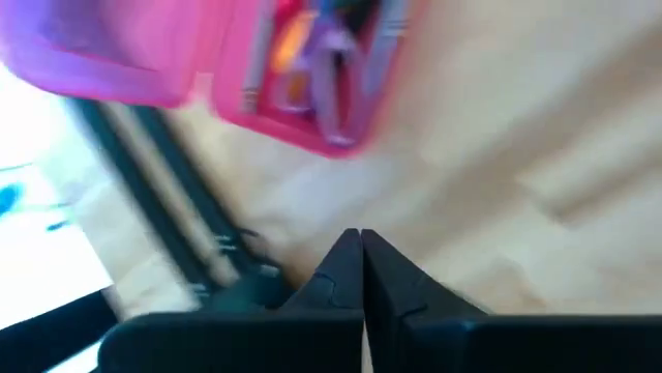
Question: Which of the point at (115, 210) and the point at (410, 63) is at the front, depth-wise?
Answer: Closer: the point at (410, 63)

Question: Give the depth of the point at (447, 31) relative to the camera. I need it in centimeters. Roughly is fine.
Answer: I'd estimate 24cm.

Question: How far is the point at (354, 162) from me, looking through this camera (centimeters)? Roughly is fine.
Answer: Close to 27cm.

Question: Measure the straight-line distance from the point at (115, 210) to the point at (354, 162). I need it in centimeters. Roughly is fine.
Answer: I get 25cm.

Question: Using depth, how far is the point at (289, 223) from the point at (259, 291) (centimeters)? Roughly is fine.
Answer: My estimate is 6cm.

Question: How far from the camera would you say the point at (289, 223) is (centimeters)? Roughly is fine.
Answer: 30cm or so.

